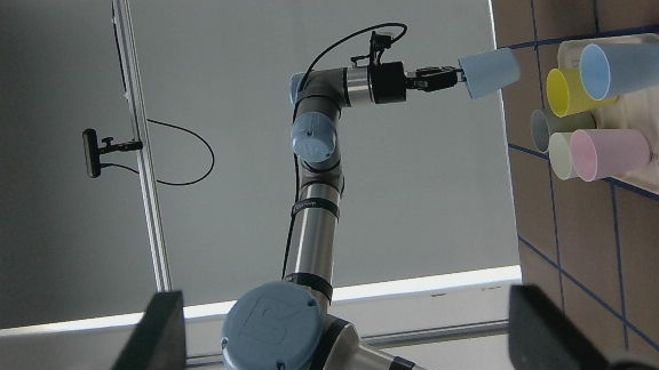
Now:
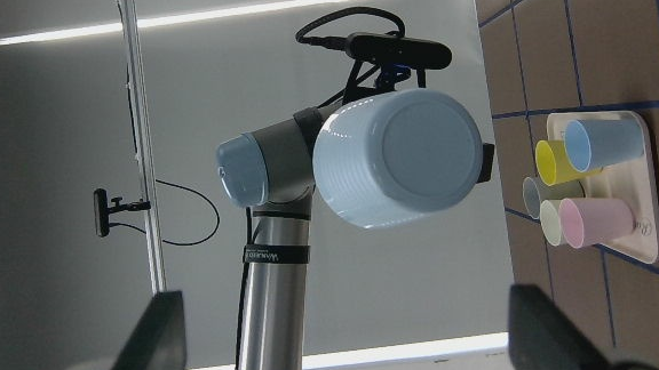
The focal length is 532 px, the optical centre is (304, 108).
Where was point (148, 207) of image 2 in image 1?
[140, 147]
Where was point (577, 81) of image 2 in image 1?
[594, 5]
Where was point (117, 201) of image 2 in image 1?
[108, 141]
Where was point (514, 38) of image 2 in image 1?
out of view
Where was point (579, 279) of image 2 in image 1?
[585, 213]
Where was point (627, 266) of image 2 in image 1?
[639, 200]
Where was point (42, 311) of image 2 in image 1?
[43, 252]
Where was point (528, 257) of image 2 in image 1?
[530, 193]
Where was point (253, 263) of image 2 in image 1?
moved
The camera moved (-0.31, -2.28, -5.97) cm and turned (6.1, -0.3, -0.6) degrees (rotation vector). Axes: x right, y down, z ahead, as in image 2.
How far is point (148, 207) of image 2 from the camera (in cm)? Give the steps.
Same point in image 1: (140, 147)
Lens distortion: small
With the camera's turn undone = (140, 147) rotated by (-6.1, 0.3, 0.6) degrees = (140, 203)
Shift in x = 140 - 148 = -8 px, too small to triangulate
Depth by eye ≈ 141.0 cm
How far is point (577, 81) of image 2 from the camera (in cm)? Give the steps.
Same point in image 1: (594, 5)
Lens distortion: small
With the camera's turn undone = (594, 5) rotated by (-6.1, 0.3, 0.6) degrees = (594, 66)
Shift in x = 594 - 577 = 17 px
Pixels from centre = 594 - 304 = 290 px
Depth = (focal length * move right - pixels from centre * move ahead) / shift = (532 * (-0.31) - 290 * (-5.97)) / 17 = (-164.92 - (-1731.3)) / 17 = 1566.38 / 17 = 92.1 cm
